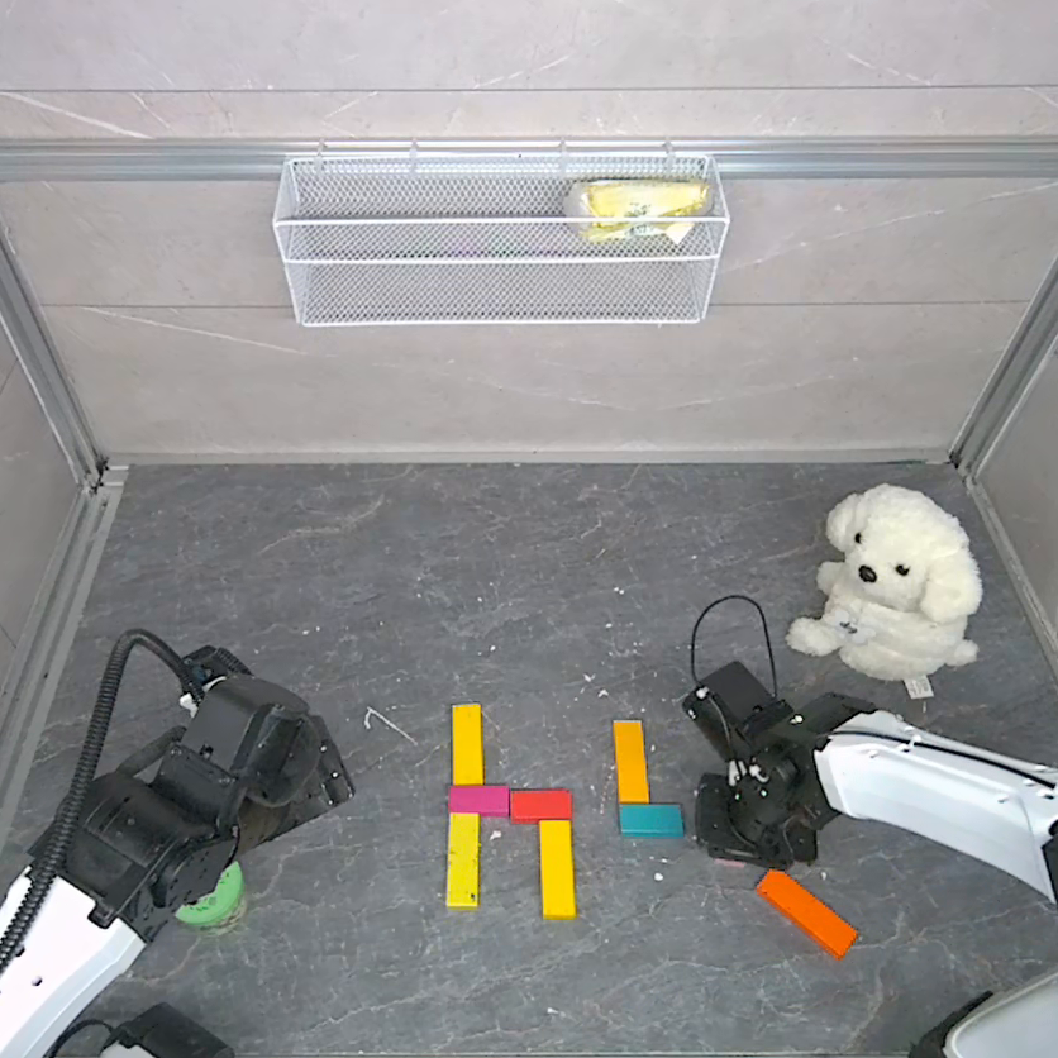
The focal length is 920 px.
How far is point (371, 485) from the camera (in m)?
1.21
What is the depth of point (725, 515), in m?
1.17
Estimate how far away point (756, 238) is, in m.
1.02
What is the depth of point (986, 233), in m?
1.02
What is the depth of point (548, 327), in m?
1.10
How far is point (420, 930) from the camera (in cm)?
84.9
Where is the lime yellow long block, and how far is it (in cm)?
(463, 866), 87.9 cm
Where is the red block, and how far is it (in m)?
(525, 806), 0.924 m
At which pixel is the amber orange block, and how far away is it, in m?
(634, 784), 0.924 m
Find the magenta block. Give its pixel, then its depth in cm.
(463, 799), 92.4 cm
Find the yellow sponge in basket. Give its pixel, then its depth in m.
(611, 210), 0.869 m
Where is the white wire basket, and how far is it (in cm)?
(565, 238), 91.3 cm
